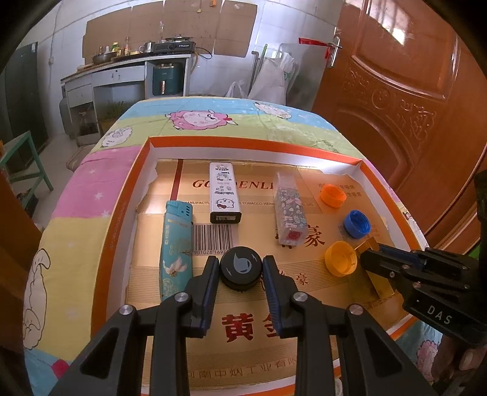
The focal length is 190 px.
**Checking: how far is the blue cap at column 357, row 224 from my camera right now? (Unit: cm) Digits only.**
17.2

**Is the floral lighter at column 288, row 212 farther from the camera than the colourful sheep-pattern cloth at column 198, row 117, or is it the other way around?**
colourful sheep-pattern cloth

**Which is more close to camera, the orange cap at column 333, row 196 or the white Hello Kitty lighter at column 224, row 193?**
white Hello Kitty lighter

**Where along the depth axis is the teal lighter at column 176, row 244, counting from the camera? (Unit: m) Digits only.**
0.122

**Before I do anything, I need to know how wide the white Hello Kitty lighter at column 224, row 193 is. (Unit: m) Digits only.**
0.024

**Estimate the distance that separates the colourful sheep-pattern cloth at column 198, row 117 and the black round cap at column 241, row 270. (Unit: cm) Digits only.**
30.0

